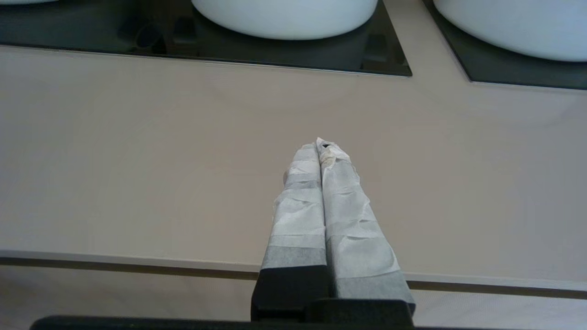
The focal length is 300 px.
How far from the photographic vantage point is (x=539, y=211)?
0.901ft

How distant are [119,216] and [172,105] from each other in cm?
14.2

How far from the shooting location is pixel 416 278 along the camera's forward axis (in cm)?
23.3

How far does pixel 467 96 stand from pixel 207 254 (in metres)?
0.355

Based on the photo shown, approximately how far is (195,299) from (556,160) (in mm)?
386

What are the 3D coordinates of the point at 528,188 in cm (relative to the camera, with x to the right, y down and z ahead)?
(23.1, 2.2, 29.0)

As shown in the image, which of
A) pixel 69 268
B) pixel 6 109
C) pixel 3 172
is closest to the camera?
pixel 69 268

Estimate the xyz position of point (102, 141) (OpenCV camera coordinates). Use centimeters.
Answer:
(-19.7, -2.5, 30.1)

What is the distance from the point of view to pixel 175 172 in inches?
11.06

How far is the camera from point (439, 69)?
0.405 m

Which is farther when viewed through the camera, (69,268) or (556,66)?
(556,66)

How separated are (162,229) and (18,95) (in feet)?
0.860

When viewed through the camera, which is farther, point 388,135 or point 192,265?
point 388,135

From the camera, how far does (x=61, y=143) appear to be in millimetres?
296

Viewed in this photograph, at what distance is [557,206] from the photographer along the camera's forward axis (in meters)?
0.278

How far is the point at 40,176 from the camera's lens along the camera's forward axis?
0.271 meters

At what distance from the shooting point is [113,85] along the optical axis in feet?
1.158

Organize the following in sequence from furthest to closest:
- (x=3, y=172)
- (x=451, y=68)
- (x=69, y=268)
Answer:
(x=451, y=68)
(x=3, y=172)
(x=69, y=268)

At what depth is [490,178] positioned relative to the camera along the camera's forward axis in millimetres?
294

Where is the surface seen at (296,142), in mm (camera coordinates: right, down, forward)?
(2, -24, 310)

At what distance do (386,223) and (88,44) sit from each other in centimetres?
44.2

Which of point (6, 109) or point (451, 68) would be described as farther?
point (451, 68)

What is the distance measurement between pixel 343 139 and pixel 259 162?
0.094 meters
